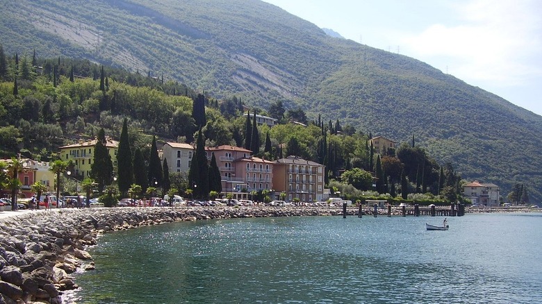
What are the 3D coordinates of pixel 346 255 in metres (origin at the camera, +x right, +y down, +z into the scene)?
(4.94, 6.81, 40.94)

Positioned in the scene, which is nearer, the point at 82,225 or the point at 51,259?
the point at 51,259

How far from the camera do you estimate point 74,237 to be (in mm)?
39844

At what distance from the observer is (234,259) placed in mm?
37281

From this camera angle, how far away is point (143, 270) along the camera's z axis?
32.1 m

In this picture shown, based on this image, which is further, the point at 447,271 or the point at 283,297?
the point at 447,271

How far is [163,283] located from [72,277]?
4.04 metres

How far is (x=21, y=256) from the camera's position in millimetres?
25078

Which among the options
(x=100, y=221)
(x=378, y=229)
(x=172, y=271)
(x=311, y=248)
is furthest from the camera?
(x=378, y=229)

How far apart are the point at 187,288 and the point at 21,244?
7543 millimetres

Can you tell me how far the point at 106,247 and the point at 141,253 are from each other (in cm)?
376

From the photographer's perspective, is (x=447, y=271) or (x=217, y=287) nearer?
(x=217, y=287)

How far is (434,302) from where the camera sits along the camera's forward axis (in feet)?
87.0

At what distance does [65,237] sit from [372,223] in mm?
49203

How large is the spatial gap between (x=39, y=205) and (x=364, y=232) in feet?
101

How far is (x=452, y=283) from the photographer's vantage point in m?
31.2

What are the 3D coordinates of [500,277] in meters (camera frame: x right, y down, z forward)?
(12.39, 6.77, 33.69)

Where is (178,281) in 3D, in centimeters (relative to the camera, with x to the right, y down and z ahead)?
(-440, 615, 2961)

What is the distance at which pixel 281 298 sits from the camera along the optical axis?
2634 centimetres

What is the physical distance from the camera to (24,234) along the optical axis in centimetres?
3097

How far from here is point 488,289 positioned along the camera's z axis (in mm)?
29688

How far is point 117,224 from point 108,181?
19.5 metres

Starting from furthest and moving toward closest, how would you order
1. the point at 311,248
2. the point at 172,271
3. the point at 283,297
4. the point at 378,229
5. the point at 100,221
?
the point at 378,229, the point at 100,221, the point at 311,248, the point at 172,271, the point at 283,297
